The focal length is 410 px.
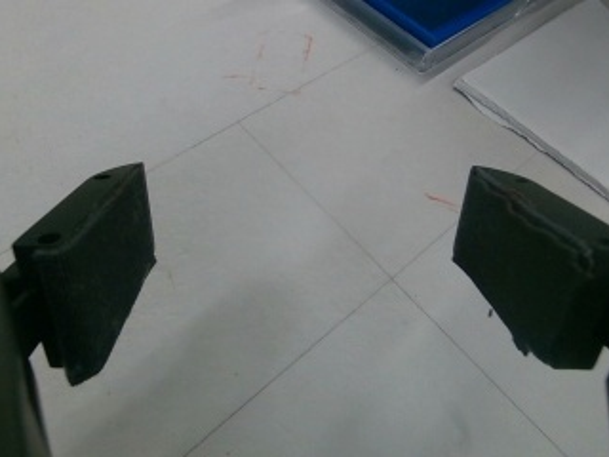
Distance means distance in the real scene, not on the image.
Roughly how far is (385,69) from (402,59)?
0.011m

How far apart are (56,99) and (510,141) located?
0.661ft

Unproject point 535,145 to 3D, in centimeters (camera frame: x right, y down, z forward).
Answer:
(10.2, -3.7, 18.9)

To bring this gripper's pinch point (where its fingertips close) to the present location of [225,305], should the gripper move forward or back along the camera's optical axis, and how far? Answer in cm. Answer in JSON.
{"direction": "forward", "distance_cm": 3.1}

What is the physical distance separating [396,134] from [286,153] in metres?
0.050

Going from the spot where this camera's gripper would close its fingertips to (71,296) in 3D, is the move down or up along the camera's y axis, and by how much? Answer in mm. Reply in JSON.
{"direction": "down", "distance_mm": 16}

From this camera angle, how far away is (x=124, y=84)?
18.1 centimetres

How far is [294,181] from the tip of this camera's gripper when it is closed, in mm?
60

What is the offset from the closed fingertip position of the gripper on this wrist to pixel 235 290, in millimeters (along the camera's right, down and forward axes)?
(-22, 26, 34)

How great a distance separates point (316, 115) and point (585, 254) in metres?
0.134

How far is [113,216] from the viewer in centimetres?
8.3

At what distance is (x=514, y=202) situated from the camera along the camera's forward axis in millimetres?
82

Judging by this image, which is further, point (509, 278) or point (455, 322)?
point (455, 322)

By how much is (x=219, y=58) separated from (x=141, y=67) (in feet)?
0.120

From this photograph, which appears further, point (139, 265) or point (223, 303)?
point (223, 303)

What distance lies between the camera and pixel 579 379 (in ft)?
0.464

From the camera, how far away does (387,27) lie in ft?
0.671

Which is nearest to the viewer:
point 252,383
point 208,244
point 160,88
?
point 252,383

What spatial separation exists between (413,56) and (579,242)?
0.156 m

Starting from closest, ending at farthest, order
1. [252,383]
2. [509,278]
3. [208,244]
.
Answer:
[509,278]
[252,383]
[208,244]

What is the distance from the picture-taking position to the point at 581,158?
0.603ft

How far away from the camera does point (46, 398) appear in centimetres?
11.8

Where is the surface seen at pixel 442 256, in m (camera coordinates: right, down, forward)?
(0.051, 0.010, 0.158)

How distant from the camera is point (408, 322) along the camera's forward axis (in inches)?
5.66

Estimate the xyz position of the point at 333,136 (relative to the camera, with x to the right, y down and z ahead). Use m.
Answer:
(0.012, -0.040, 0.180)

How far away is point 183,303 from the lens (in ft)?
0.450
